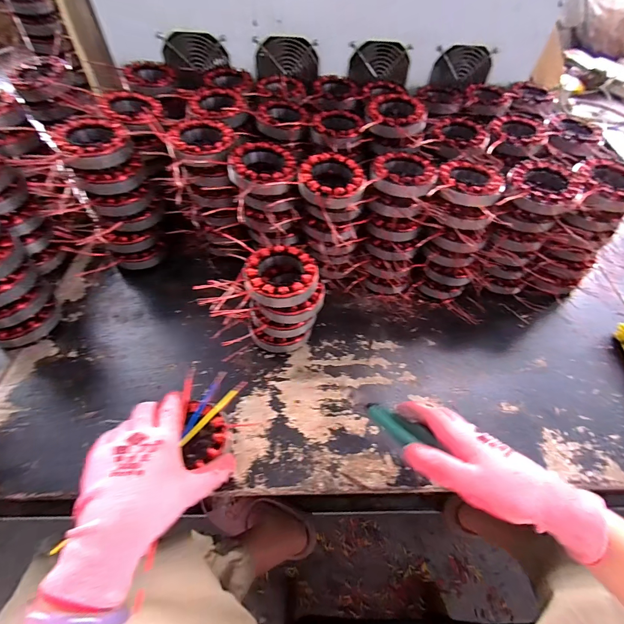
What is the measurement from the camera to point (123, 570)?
0.820ft

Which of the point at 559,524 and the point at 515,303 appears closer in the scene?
the point at 559,524

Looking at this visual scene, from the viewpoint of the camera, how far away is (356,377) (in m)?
0.453

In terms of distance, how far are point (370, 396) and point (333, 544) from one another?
0.565 m

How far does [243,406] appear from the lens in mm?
421

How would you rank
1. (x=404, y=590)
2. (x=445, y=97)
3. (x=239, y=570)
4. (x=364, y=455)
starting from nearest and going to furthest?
(x=364, y=455)
(x=239, y=570)
(x=445, y=97)
(x=404, y=590)

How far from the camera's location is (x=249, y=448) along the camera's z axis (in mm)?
389

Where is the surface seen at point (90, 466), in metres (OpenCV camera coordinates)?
(-0.189, 0.133, 0.293)

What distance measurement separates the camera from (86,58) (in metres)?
0.567

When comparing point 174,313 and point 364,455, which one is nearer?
point 364,455

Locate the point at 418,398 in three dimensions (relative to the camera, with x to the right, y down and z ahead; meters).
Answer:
(0.142, 0.115, 0.433)

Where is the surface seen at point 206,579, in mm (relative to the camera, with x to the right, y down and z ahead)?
(-123, 315, 398)

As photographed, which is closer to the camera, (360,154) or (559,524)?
(559,524)

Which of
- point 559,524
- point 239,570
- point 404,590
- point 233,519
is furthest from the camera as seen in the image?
point 404,590

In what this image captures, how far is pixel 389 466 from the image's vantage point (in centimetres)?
38.0

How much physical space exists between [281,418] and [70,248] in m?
0.384

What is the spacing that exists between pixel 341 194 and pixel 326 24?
0.366m

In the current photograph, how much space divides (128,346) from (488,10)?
78.7 cm

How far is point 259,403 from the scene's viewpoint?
425mm

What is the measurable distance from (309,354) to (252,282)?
14.5cm

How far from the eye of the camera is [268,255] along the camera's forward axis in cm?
41.4

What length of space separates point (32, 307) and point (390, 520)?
0.854 metres

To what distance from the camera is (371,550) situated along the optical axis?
0.778m
